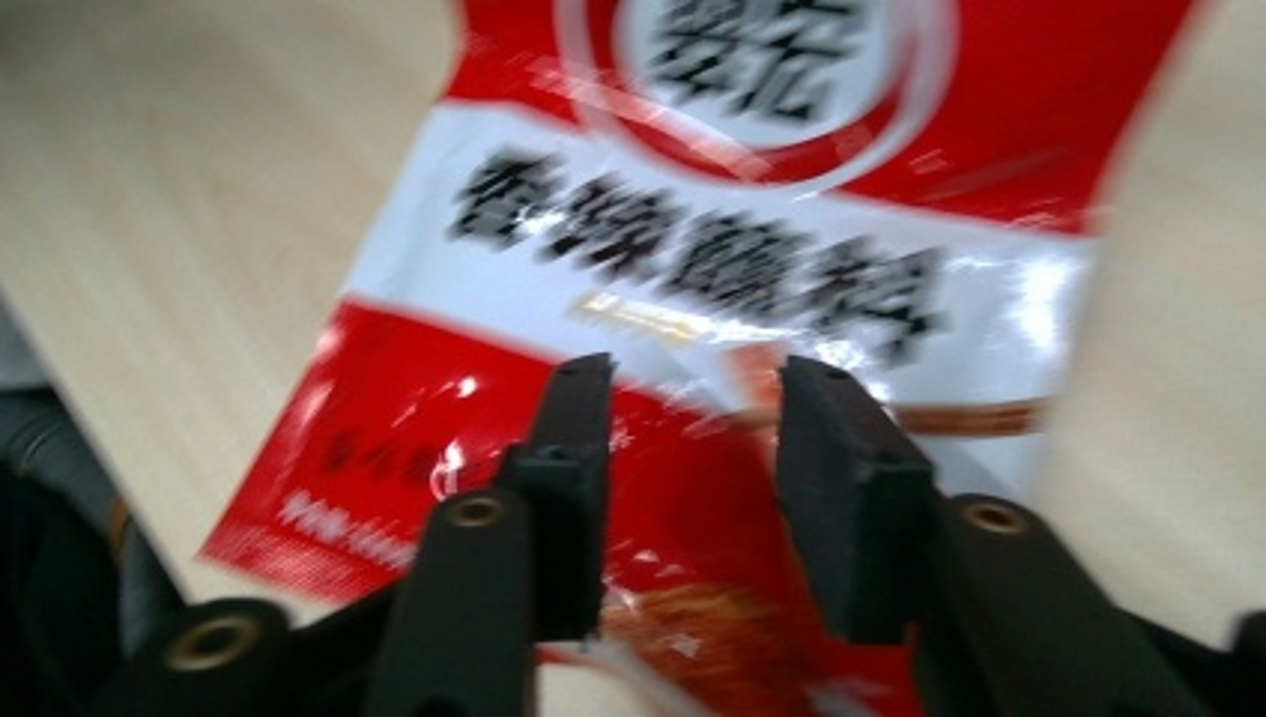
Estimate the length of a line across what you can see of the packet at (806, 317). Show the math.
Physical span ≈ 16.4 cm
Edge pixels: (401, 180), (1049, 400)
Span in pixels = sqrt((1049 - 401)^2 + (400 - 180)^2) = 684 px
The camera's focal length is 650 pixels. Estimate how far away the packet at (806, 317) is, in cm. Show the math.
Depth = focal length * physical span / span in pixels = 650 * 16.4 / 684 = 15.6 cm
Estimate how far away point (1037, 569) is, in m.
0.060
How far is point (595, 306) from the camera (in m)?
0.143
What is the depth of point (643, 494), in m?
0.127
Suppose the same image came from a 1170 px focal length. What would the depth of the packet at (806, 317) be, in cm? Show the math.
Depth = focal length * physical span / span in pixels = 1170 * 16.4 / 684 = 28.1 cm
